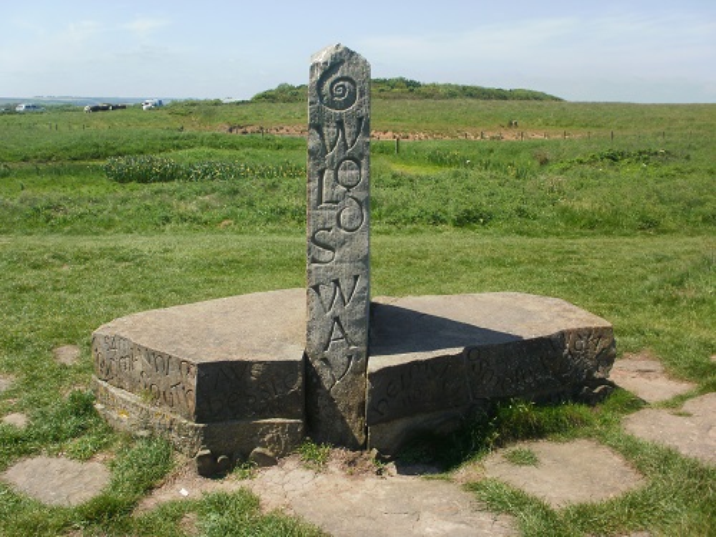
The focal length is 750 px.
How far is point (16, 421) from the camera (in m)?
5.85
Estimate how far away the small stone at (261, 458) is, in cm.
510.5
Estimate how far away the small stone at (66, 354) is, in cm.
735.2
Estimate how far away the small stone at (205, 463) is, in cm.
501.2
